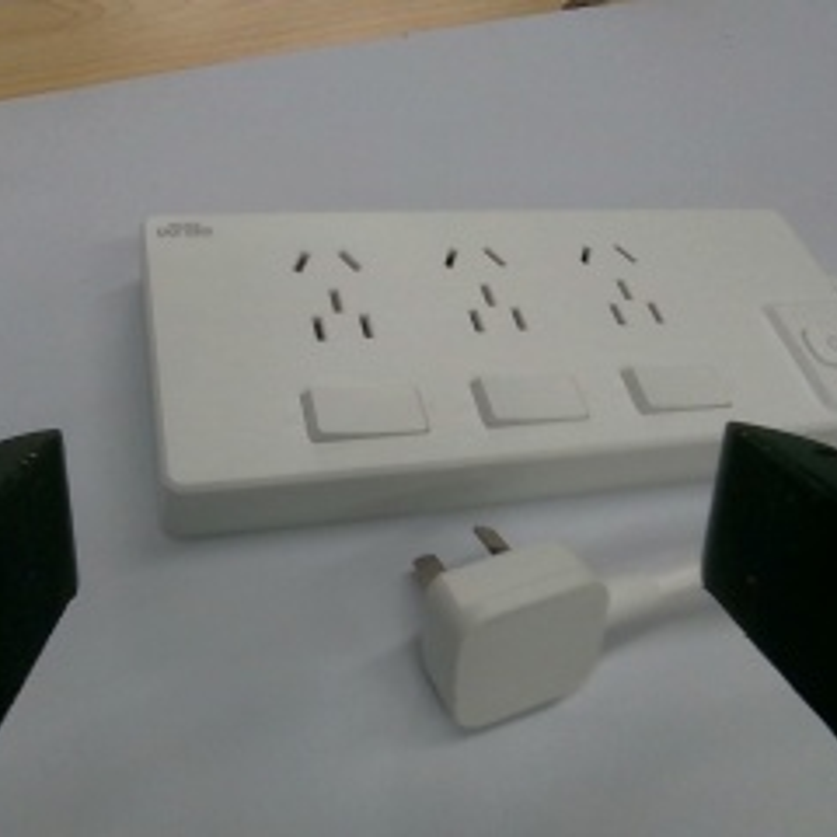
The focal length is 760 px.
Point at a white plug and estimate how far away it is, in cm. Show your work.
Position in the image: (517, 605)
Edges: (422, 648), (600, 585)
Size in the image = √((600 - 422)² + (648 - 585)²) = 189 px
Physical size ≈ 3.9 cm
Distance = focal length · physical size / size in the image = 760 · 3.9 / 189 = 15.7 cm
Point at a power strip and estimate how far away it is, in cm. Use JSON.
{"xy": [416, 360], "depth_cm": 19.4}
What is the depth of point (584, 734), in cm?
17.5
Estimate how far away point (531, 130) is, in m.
0.301
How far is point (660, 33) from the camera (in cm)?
36.0
